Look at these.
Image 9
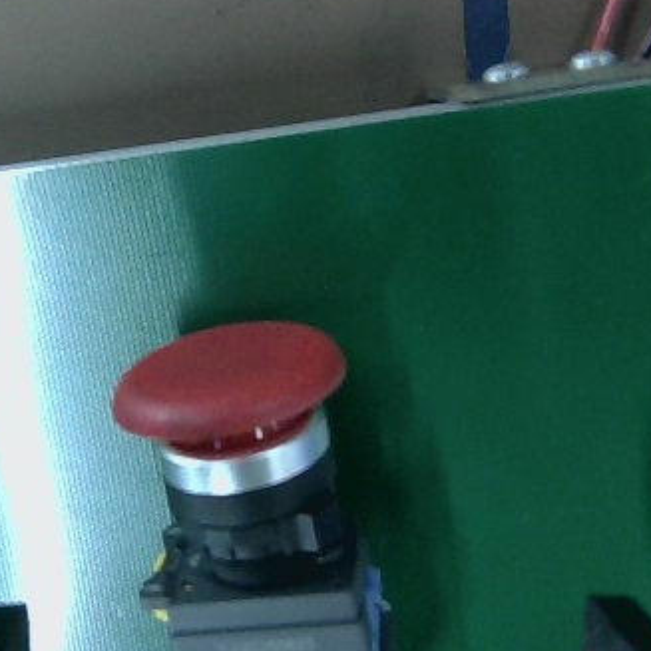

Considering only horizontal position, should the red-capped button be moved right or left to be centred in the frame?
Right.
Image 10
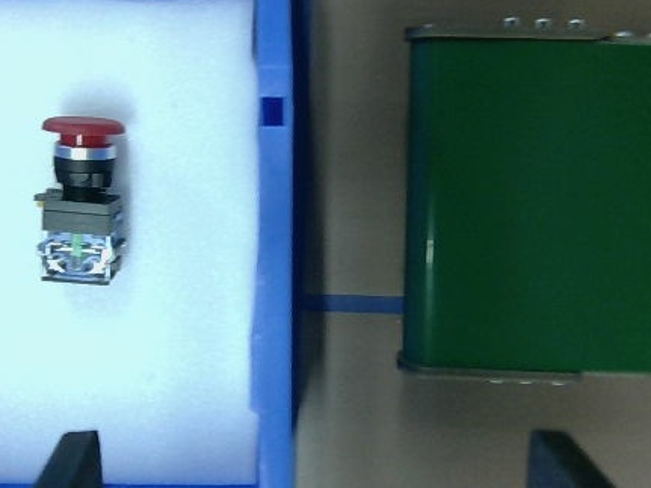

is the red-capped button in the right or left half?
Left.
